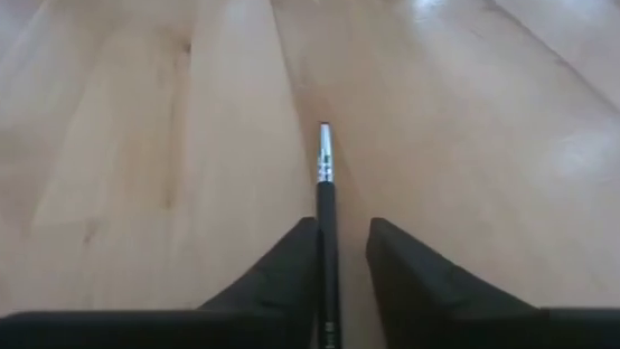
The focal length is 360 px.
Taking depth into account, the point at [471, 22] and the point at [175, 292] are 12.7 cm apart.
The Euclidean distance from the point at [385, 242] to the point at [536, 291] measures 3.3 cm.
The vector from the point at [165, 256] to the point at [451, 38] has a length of 10.9 cm.
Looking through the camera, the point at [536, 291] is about 7.2 cm away.
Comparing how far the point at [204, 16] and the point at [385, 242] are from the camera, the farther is the point at [204, 16].
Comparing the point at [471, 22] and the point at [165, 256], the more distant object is the point at [471, 22].
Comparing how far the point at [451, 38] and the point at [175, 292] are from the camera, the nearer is the point at [175, 292].
